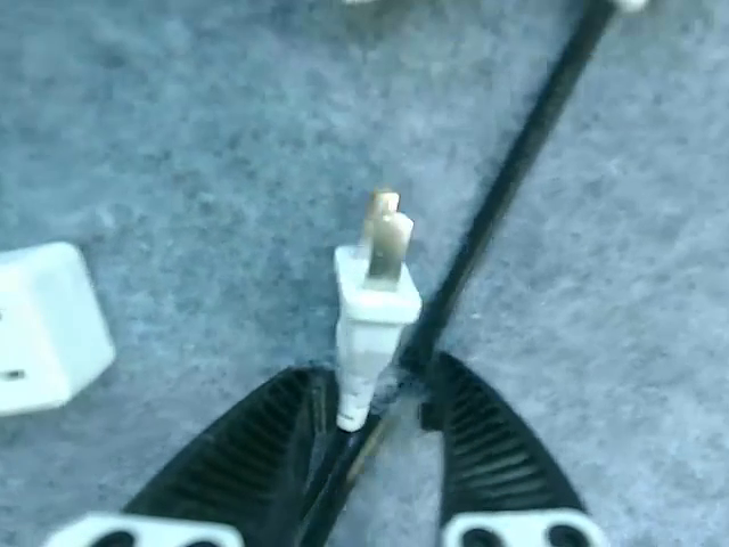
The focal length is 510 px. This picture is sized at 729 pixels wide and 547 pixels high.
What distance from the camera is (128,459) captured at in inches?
5.36

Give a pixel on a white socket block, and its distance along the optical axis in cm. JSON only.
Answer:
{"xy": [47, 332], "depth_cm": 10.4}

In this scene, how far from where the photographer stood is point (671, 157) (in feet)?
0.352

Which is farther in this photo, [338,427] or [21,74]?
[338,427]

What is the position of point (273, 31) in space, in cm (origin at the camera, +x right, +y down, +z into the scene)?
(-2.0, -4.7, 10.0)

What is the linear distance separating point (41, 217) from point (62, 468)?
7.0cm

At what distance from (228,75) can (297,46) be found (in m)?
0.015

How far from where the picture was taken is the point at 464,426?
0.099m

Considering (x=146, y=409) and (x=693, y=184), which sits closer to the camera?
(x=693, y=184)

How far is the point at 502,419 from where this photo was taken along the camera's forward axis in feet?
0.325

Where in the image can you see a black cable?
(513, 171)

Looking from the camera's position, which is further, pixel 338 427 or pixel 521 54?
pixel 338 427

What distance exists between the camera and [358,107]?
10.4cm

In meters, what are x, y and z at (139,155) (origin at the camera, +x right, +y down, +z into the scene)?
(-0.050, -0.025, 0.108)

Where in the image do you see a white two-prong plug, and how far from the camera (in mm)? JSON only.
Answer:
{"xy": [375, 290], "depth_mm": 102}

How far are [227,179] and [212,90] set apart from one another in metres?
0.018

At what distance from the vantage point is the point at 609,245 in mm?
114

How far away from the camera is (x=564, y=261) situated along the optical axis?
115mm

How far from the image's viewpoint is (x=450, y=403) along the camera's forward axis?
0.104 m

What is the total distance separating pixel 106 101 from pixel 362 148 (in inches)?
2.07
